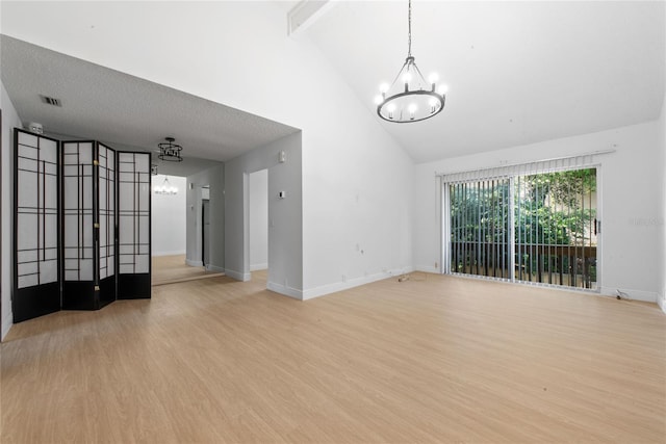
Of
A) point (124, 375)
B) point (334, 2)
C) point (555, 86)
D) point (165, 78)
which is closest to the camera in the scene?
point (124, 375)

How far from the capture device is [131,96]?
129 inches

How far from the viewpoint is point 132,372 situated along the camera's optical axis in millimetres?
2305

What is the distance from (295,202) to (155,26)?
2776 millimetres

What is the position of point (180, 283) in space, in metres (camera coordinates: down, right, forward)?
(1.31, -3.25, 5.82)

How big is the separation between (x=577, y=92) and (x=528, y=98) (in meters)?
0.63

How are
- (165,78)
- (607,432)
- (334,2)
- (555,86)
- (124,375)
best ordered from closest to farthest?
(607,432), (124,375), (165,78), (334,2), (555,86)

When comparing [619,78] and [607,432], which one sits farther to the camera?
[619,78]

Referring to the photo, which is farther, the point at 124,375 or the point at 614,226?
the point at 614,226

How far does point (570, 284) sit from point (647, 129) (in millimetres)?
2890

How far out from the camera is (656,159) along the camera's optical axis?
171 inches

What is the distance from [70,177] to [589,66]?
7.61 m

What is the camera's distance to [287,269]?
479cm

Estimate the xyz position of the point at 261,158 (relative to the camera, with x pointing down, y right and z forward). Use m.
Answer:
(-1.26, -1.42, 5.43)

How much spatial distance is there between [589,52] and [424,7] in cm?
233

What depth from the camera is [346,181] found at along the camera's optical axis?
5348mm

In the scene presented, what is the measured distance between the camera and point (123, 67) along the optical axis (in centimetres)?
279

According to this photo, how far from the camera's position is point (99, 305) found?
4055 mm

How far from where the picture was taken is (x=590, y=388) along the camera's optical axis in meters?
2.08

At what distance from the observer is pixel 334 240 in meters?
5.09

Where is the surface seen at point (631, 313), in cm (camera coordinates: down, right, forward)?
(128, 416, 380)

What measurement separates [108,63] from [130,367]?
290 centimetres
